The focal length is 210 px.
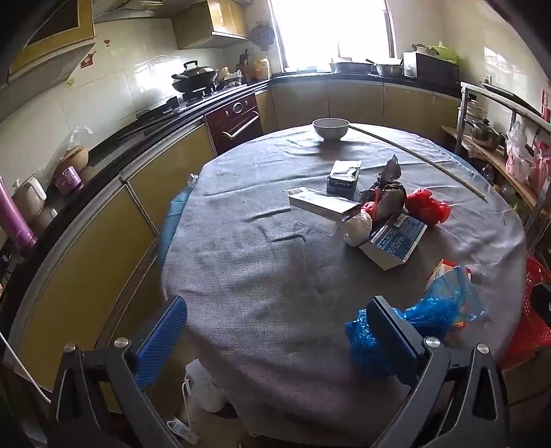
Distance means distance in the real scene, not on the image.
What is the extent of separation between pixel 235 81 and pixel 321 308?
6.120ft

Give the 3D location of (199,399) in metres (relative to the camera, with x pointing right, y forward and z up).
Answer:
(-0.219, 0.455, -0.474)

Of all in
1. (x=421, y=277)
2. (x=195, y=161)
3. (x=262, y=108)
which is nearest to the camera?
(x=421, y=277)

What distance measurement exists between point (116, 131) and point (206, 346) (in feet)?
3.75

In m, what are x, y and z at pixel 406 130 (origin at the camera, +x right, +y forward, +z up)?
(1.008, 1.244, 0.817)

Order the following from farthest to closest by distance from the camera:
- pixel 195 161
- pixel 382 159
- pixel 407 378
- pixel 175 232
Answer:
pixel 195 161 > pixel 382 159 > pixel 175 232 > pixel 407 378

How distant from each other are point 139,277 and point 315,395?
1.683 ft

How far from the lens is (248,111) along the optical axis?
3.296ft

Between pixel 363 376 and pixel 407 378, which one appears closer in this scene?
pixel 407 378

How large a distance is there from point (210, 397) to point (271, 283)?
18.19 inches

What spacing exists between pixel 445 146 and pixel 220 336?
1915 millimetres

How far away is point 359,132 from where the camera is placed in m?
0.63

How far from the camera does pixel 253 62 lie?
4.952 feet

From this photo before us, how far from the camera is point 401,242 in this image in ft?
0.80

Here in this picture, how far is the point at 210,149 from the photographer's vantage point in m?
0.74

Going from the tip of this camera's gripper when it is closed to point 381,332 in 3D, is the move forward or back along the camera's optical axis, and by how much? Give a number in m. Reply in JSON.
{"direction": "back", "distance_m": 0.045}

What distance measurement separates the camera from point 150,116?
2.316 feet

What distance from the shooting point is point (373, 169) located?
0.44m

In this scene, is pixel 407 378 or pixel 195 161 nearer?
pixel 407 378

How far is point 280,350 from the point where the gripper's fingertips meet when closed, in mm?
122

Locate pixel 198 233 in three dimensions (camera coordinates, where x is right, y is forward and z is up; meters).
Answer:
(-0.142, 0.377, 0.008)

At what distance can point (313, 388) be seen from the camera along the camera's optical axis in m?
0.18

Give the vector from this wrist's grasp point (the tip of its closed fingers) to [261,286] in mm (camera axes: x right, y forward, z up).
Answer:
(-17, 148, -31)

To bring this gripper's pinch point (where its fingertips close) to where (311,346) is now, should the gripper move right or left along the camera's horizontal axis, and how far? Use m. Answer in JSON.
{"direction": "right", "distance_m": 0.041}

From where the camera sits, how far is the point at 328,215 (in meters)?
0.27

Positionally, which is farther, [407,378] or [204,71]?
[204,71]

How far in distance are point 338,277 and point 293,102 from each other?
1.54m
